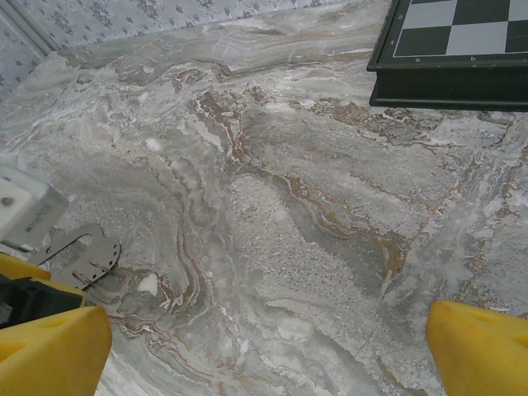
With pixel columns counted from the left edge, is the centre column minus the checkered board seen at (426, 30)'s column negative or positive?
(a) positive
(b) negative
(b)
Which half of the picture would contain the part of the checkered board seen at (426, 30), right or left, after a flip that keeps the left and right edges where they are?
(a) left
(b) right
(b)
